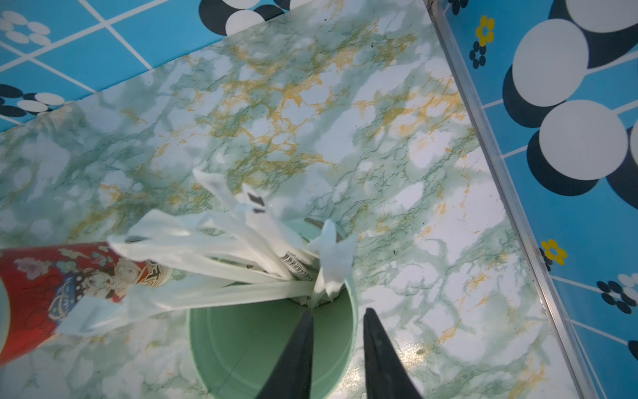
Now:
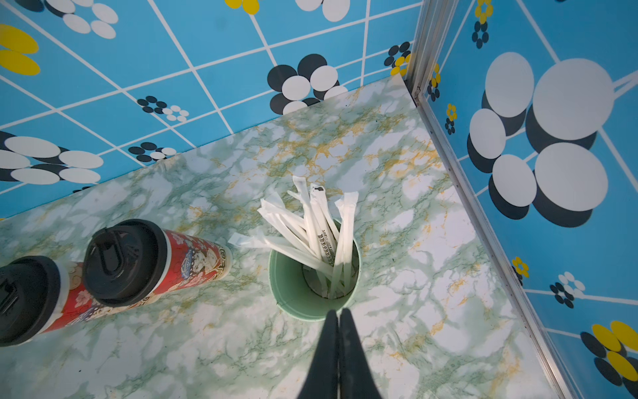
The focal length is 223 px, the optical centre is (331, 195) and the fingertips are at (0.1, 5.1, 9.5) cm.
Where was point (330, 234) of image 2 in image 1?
[300, 255]
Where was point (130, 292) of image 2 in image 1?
out of view
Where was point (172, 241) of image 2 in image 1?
[16, 279]
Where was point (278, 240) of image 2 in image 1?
[199, 287]
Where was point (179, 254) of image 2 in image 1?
[38, 296]
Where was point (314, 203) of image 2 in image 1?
[255, 227]
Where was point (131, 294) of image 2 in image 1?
out of view
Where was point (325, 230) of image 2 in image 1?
[290, 251]
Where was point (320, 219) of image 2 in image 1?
[276, 243]
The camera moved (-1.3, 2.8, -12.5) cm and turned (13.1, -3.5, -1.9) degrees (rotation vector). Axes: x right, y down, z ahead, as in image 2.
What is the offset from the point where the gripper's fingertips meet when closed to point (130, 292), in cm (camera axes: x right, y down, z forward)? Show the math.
Same point in image 1: out of view, so can't triangulate
Depth by eye: about 23.5 cm
Right of the camera: about -21.3 cm
Down from the camera: about 9.6 cm
Offset = (right, down, depth) - fingertips = (-21.3, 9.6, 23.5) - (0.1, 5.1, 9.5) = (-21.4, 4.5, 14.0) cm
Between the fingers? no
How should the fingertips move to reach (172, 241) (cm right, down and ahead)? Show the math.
Same point in image 1: (16, 279)
Lens distortion: small
Without the rotation = (16, 279) rotated by (-13.1, 3.5, 1.9) degrees = (19, 322)
Disparity in x = 19 - 172 = -153 px
Pixels from centre = 19 - 331 = -312 px
Depth = (focal length * move right - pixels from centre * move ahead) / disparity = (223 * (-1.3) - (-312) * (-12.5)) / (-153) = (-289.9 - 3900) / (-153) = -4189.9 / (-153) = 27.4 cm
Right of the camera: about -19.6 cm
Down from the camera: about 5.4 cm
Offset = (right, down, depth) - fingertips = (-19.6, 5.4, 27.4) - (0.1, 5.1, 9.5) = (-19.7, 0.3, 17.9) cm
Between the fingers? no
